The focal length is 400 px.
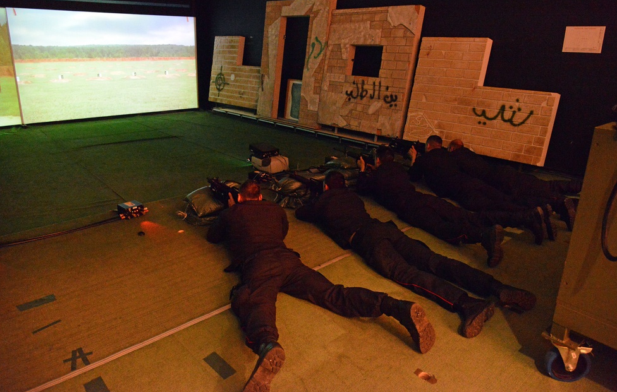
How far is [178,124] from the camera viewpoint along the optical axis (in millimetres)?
10455

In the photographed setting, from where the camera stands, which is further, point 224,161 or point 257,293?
point 224,161

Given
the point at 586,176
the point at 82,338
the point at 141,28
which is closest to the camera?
the point at 586,176

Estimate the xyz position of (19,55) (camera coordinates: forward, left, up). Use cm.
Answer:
(942, 679, 329)

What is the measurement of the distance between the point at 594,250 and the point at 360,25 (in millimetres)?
7590

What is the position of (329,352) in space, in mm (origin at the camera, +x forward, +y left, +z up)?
(2656, -141, -1044)

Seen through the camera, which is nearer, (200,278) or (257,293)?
(257,293)

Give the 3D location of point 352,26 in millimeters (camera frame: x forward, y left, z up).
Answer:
(8805, -969, 3734)

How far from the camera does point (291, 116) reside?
35.2 feet

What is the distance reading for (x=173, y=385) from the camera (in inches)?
92.5

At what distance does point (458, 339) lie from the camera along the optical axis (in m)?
2.85

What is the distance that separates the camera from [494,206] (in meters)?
4.81

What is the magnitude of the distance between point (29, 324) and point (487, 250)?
3931 millimetres

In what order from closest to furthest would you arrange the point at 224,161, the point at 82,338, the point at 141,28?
1. the point at 82,338
2. the point at 224,161
3. the point at 141,28

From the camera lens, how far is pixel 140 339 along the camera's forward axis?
8.96 ft

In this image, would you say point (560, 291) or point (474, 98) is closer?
point (560, 291)

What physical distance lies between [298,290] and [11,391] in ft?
6.08

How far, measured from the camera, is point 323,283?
306cm

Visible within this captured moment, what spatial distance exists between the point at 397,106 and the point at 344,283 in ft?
18.5

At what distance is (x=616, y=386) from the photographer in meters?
2.45

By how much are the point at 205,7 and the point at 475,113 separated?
927 centimetres

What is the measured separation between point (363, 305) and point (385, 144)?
5.92m

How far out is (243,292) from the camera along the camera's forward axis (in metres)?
2.78
